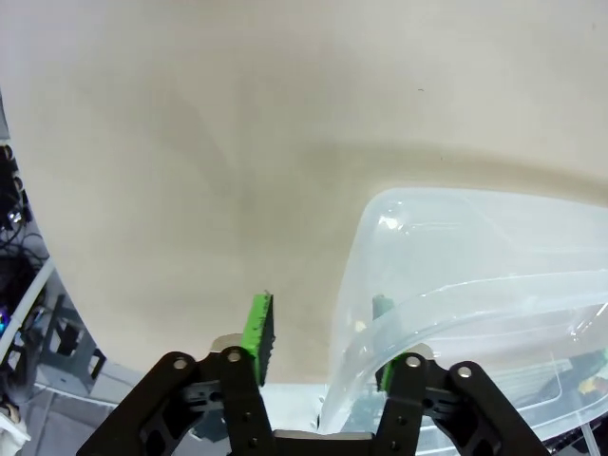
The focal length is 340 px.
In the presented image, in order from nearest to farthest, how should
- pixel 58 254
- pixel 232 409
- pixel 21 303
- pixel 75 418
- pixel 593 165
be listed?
pixel 232 409 < pixel 593 165 < pixel 58 254 < pixel 21 303 < pixel 75 418

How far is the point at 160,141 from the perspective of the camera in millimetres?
158

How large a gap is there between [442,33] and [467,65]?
2.0 centimetres

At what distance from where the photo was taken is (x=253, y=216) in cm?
18.7

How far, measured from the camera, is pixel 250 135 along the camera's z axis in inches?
6.23

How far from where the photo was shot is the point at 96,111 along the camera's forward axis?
0.477 ft

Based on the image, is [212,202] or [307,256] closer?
[212,202]

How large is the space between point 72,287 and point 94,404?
2.98m

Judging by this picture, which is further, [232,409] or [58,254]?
[58,254]

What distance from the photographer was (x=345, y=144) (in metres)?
0.16

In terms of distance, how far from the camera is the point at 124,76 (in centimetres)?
13.6

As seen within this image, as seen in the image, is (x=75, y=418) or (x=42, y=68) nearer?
(x=42, y=68)

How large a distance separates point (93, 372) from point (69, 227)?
1.83 m

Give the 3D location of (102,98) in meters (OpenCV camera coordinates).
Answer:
(-0.100, -0.067, 0.141)

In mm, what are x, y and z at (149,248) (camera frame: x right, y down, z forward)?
(-96, 10, 200)

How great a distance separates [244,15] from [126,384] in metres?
2.52

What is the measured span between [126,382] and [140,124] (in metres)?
2.41

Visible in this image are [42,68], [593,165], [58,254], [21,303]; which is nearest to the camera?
[42,68]

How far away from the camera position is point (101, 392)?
216.2cm

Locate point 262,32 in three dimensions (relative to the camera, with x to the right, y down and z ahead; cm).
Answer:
(-1.8, -8.6, 12.9)

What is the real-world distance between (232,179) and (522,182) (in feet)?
0.55

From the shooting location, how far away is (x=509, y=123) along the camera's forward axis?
6.03 inches

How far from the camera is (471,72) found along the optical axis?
0.455 feet
